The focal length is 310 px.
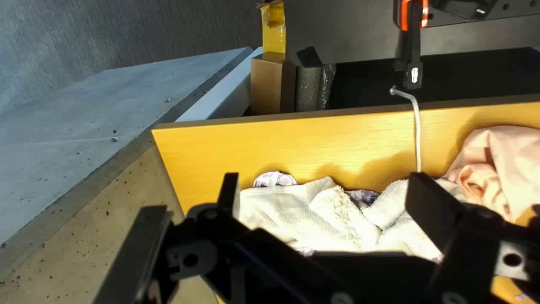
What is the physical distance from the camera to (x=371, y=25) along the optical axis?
0.411 m

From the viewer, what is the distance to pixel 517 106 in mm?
417

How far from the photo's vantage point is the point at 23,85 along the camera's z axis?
1.673 m

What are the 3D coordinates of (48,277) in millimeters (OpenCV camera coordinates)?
(-295, 165, 411)

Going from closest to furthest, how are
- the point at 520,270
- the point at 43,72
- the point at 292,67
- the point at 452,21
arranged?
the point at 520,270, the point at 452,21, the point at 292,67, the point at 43,72

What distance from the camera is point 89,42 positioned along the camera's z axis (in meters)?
1.593

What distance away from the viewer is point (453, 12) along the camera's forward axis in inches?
14.65

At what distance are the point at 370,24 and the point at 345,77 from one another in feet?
2.106

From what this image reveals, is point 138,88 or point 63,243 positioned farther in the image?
point 138,88

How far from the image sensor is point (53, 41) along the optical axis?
1.576 m

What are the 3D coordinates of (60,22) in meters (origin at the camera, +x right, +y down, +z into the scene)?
(-1.044, -0.650, 1.539)

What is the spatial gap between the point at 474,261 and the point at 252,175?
0.523 m

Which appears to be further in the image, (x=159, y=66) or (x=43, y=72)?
(x=43, y=72)

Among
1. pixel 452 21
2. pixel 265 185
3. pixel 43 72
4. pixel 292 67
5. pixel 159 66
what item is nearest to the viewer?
pixel 452 21

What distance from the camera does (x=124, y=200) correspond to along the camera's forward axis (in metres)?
0.549

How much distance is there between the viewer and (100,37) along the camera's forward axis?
1589 mm

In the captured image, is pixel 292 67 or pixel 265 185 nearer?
pixel 265 185

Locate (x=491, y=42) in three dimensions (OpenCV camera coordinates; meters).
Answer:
(0.277, -0.139, 0.389)

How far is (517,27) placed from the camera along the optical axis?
37.5 centimetres

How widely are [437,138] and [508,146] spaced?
89 mm

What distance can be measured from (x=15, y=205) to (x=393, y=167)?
0.591m

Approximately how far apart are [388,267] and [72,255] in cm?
49.3

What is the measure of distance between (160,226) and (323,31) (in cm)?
39.5
